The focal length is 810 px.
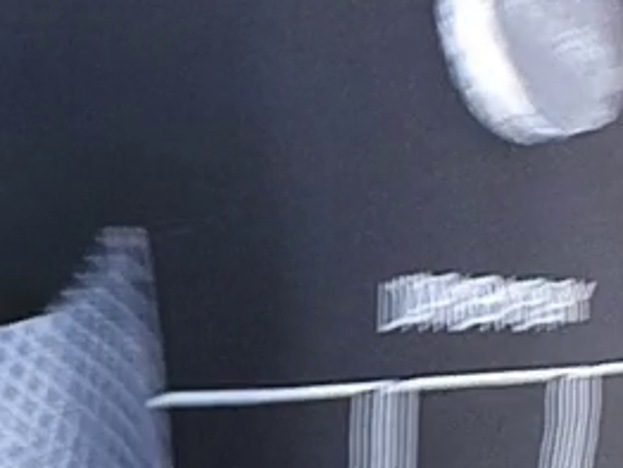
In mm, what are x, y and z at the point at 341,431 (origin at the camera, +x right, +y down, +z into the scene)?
(7, 42, 169)

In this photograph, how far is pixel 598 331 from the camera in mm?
235

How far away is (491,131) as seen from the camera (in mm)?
204

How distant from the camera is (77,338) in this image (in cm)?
12.4

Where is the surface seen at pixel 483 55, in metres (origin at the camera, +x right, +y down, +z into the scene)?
(0.044, -0.045, 0.199)

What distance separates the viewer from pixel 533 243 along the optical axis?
0.21 m

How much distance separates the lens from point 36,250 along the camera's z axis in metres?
0.13

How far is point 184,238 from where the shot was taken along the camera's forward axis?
0.14 m

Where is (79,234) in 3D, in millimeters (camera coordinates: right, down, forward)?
(-39, 0, 132)

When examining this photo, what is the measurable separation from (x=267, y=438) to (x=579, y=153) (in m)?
0.13

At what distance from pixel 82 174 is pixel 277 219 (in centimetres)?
4.2

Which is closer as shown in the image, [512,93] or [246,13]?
[246,13]

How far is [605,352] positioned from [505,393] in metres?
0.05

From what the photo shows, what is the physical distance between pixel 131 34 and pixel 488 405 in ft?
0.42

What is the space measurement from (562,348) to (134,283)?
135 mm

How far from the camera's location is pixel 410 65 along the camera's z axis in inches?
7.33

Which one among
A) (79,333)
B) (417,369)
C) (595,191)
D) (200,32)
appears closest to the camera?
(79,333)

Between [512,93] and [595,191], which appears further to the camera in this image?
[595,191]

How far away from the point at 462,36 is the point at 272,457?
0.11 metres

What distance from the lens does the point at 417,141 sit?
0.19m

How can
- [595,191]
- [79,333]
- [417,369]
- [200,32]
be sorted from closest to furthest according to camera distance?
1. [79,333]
2. [200,32]
3. [417,369]
4. [595,191]

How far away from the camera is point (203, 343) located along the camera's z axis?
147 mm
